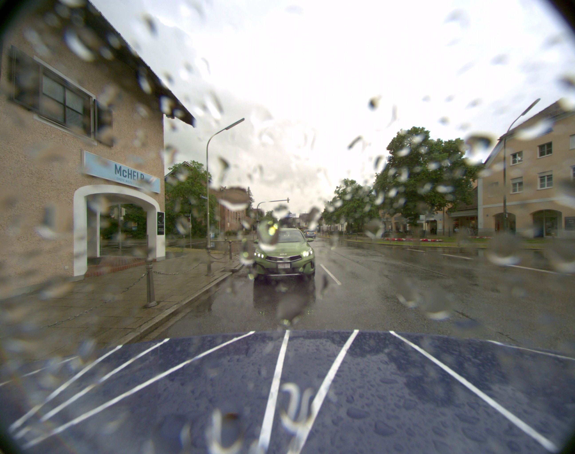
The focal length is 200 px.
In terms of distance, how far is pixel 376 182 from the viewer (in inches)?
1007

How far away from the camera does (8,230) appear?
407 centimetres

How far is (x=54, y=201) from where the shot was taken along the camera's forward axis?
15.9ft

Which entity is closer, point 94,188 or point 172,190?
point 94,188

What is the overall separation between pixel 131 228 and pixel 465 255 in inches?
2048

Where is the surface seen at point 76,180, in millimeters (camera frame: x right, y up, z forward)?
(-5581, 1287, 5313)

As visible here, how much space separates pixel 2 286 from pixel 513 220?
126 ft

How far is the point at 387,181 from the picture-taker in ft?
82.4

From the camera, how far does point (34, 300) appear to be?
4.42 meters

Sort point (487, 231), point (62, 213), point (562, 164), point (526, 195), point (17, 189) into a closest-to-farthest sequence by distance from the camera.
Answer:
point (17, 189), point (62, 213), point (562, 164), point (526, 195), point (487, 231)

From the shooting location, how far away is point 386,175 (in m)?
25.8

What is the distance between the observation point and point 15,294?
416 cm

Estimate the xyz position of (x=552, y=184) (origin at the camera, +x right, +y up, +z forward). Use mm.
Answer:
(24665, 4215, 18884)

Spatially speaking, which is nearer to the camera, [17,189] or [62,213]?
[17,189]

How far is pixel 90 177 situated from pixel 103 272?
9.59ft

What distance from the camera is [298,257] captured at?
5390 millimetres

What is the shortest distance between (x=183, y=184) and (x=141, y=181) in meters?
24.4

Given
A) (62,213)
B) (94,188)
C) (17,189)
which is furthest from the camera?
(94,188)

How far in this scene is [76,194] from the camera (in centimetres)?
532

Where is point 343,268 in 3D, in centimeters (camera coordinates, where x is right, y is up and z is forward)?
(215, -153, 791)

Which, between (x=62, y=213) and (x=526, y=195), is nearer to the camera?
(x=62, y=213)

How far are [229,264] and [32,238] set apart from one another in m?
5.39

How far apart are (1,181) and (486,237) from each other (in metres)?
31.9
